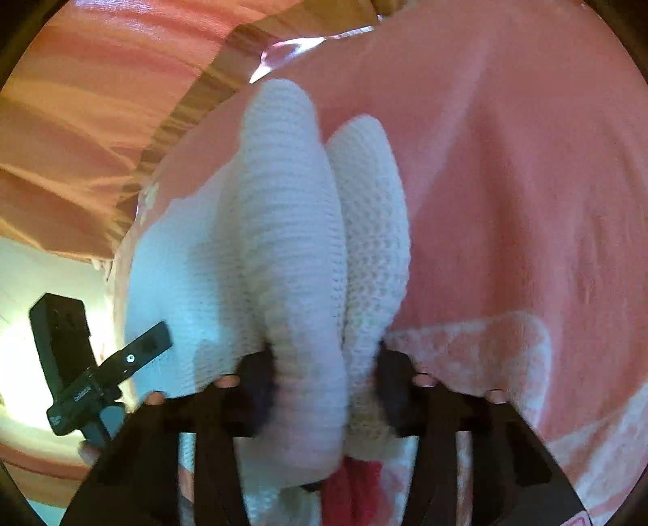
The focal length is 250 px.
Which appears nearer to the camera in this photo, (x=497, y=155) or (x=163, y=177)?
(x=497, y=155)

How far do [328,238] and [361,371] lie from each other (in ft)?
0.189

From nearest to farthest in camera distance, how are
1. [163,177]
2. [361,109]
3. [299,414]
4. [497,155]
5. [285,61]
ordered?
[299,414], [497,155], [361,109], [285,61], [163,177]

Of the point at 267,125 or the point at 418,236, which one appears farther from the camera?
the point at 418,236

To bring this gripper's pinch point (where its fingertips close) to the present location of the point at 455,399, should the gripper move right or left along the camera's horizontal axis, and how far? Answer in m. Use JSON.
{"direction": "right", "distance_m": 0.042}

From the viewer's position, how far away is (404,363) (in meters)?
0.094

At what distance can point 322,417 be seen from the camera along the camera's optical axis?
0.087m

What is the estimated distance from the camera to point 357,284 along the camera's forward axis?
10.6 centimetres

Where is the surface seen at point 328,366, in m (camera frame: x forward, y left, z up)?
(0.092, -0.001, -0.037)

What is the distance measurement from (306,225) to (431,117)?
130 millimetres

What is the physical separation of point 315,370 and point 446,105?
7.24 inches

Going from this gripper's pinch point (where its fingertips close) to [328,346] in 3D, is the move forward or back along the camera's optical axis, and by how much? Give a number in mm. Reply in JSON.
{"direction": "back", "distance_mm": 35}

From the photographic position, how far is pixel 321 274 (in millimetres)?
98

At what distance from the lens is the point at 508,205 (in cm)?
10.8

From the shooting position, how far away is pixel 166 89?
0.874 ft

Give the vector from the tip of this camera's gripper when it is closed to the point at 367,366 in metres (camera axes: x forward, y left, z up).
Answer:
(-0.028, -0.016, -0.005)

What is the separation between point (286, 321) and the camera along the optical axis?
0.093m

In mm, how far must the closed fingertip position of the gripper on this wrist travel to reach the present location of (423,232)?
80

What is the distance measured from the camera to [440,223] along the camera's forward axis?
13.0 cm

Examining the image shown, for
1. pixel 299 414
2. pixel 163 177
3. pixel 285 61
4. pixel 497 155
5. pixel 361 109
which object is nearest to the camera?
pixel 299 414

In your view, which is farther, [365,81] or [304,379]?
[365,81]

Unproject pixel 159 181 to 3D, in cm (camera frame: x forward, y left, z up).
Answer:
(44.7, 37.2, 19.8)

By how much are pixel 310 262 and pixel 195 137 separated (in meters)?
0.436

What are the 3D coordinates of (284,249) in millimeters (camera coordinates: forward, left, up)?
(92, 15, 8)

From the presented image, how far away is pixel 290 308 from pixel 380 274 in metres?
0.041

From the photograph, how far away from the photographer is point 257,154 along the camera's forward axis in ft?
0.288

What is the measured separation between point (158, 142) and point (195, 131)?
8.7 centimetres
